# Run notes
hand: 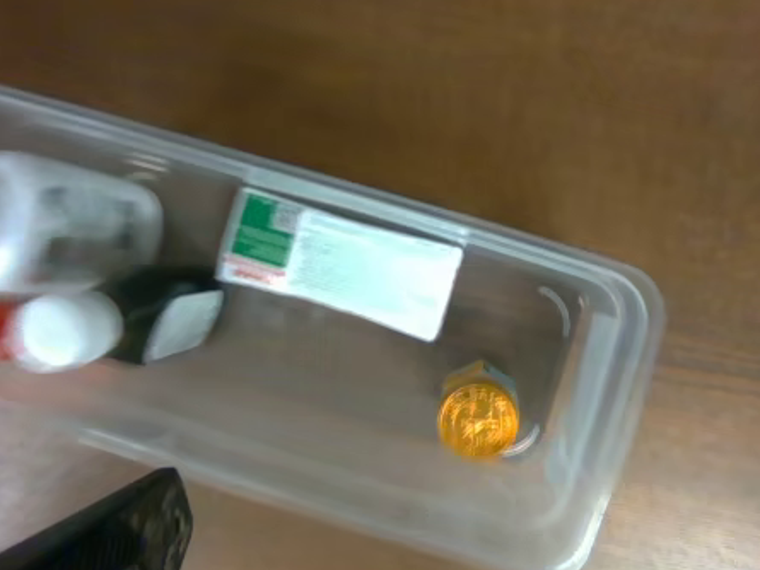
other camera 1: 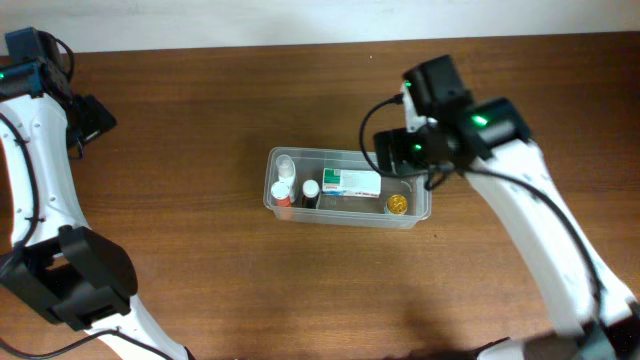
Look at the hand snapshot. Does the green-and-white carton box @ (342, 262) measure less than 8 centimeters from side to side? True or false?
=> true
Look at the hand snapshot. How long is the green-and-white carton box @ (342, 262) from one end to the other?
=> about 12.4 centimeters
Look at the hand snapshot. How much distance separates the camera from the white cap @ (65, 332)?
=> about 21.6 centimeters
